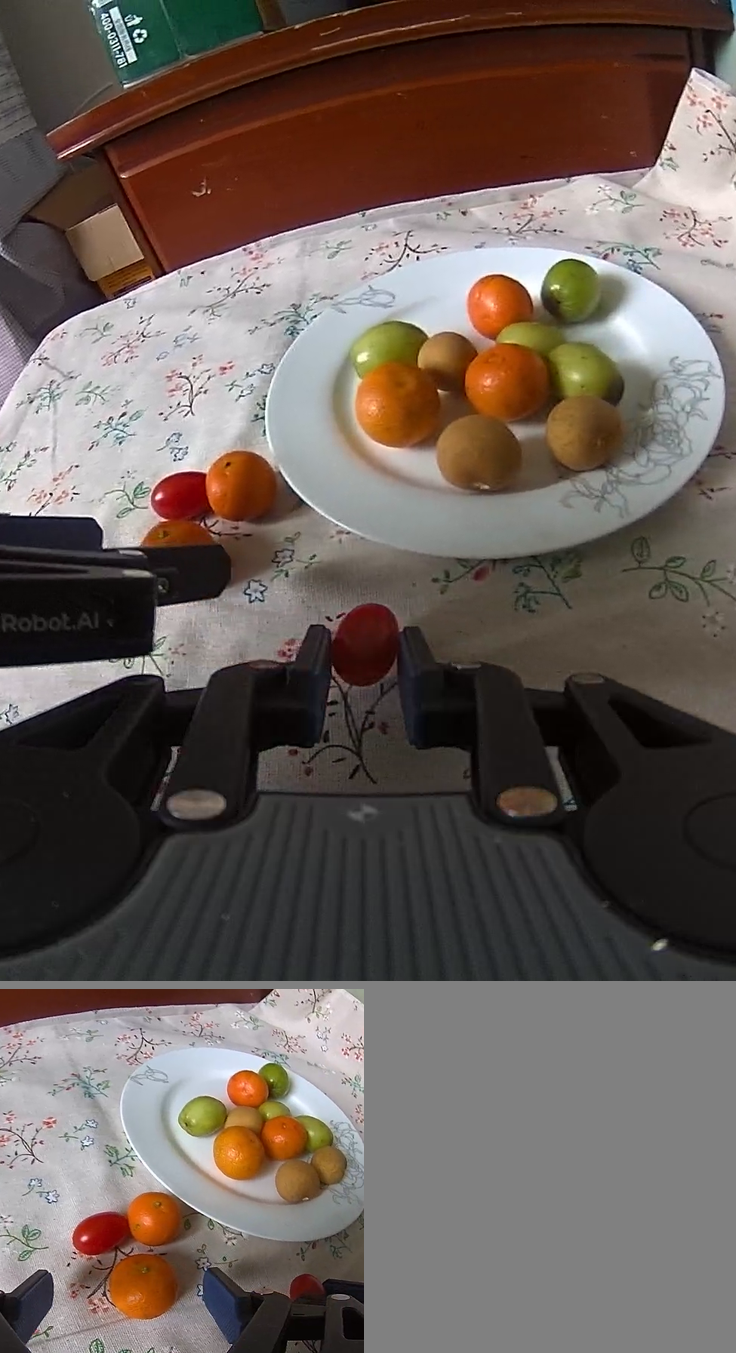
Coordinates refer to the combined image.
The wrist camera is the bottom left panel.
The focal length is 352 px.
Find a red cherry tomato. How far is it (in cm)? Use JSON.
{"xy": [100, 1233], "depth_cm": 18.0}
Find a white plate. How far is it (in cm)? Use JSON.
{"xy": [154, 1111], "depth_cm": 24.9}
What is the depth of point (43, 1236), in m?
0.193
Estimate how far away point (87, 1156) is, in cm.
22.8
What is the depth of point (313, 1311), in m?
0.087
